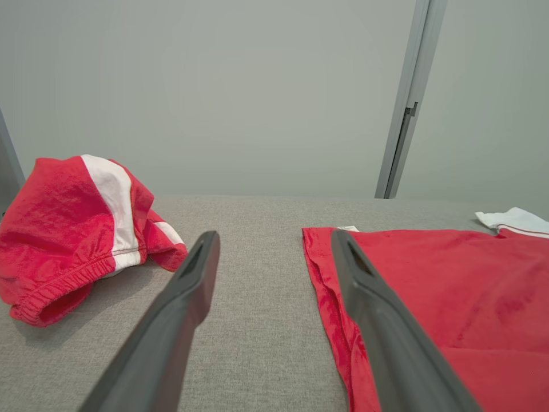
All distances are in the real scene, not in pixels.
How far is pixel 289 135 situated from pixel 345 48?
0.231 meters

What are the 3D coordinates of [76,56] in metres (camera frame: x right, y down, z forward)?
(-0.423, -0.318, 0.590)

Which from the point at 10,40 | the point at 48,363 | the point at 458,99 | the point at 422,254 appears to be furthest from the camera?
the point at 458,99

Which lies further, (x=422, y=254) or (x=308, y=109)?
(x=308, y=109)

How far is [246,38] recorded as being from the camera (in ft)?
1.965

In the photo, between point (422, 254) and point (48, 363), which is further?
point (422, 254)

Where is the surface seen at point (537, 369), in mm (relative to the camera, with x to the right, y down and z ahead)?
(191, 119, 192)

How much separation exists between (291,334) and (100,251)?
17.8 centimetres

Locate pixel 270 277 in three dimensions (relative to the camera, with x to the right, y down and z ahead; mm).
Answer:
(-4, 73, 287)

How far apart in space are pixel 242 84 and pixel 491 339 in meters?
0.622

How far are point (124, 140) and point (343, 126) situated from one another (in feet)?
1.750

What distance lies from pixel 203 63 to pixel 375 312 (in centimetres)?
66.7

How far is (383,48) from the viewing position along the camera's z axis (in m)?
0.623

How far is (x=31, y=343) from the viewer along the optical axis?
21.9 centimetres

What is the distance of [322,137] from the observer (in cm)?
70.9

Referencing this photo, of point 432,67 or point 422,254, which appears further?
point 432,67

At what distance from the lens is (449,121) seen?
704 millimetres

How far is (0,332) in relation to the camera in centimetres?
23.0

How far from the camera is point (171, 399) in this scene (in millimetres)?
64

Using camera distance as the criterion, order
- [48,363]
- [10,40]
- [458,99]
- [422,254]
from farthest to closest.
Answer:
[458,99], [10,40], [422,254], [48,363]

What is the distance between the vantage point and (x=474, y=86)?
0.664 m

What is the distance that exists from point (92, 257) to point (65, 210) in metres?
0.050

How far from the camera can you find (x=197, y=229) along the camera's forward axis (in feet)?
1.221
